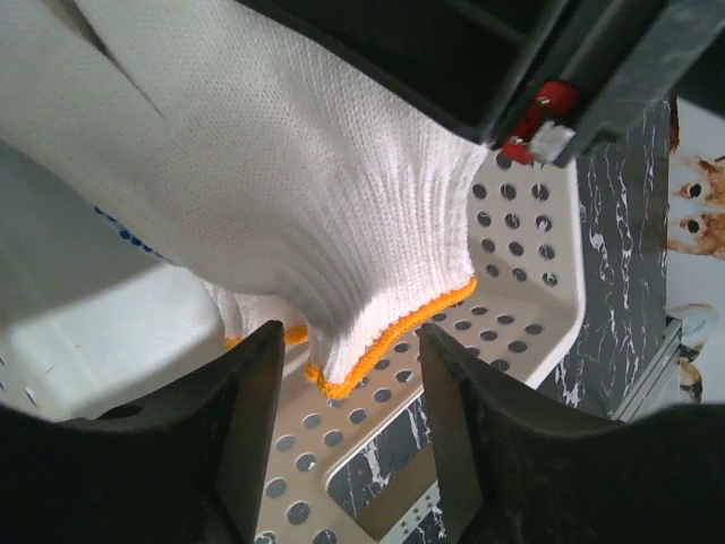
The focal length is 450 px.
The straight-line distance between the gripper tips and the white knit glove @ (220, 186) is 6.2 centimeters.
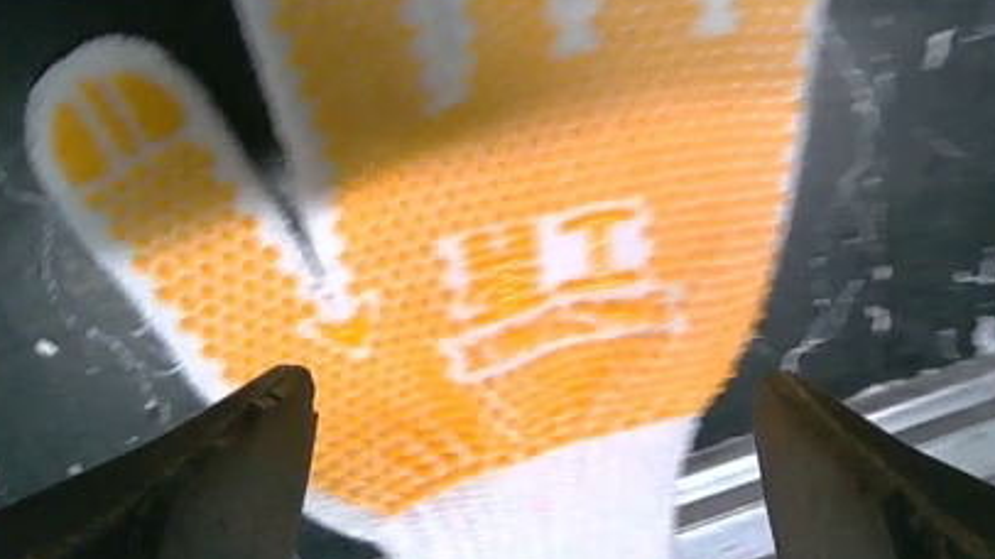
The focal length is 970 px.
The straight-line distance between the gripper tips and the yellow-dotted white glove @ (537, 123) is 5.8 centimeters.
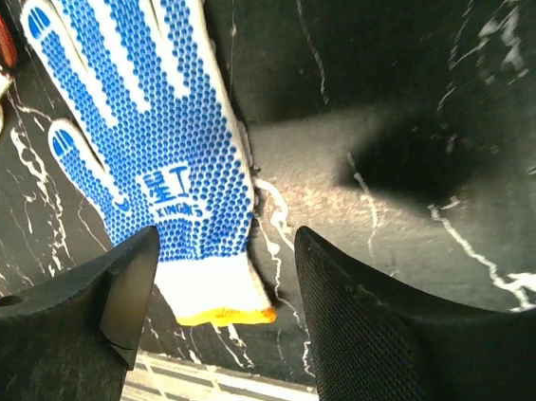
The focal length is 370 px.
The straight-line distance between the gripper tips and the blue dotted glove @ (120, 42) is 10.9 centimeters.
